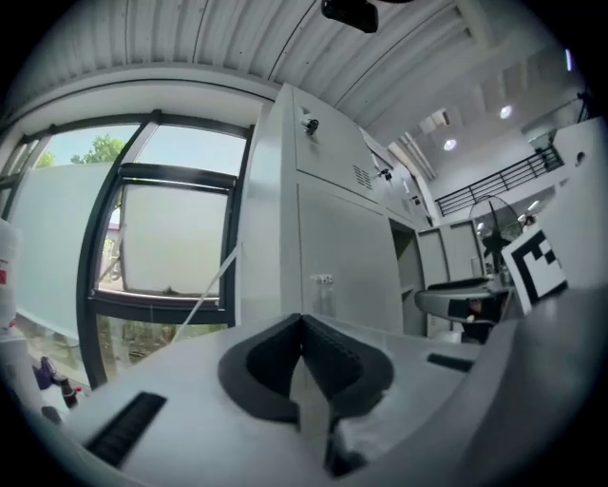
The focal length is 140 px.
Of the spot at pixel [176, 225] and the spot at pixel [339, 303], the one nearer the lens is the spot at pixel [339, 303].
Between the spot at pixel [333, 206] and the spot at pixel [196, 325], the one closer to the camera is the spot at pixel [333, 206].
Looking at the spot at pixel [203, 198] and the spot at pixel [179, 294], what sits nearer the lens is the spot at pixel [179, 294].
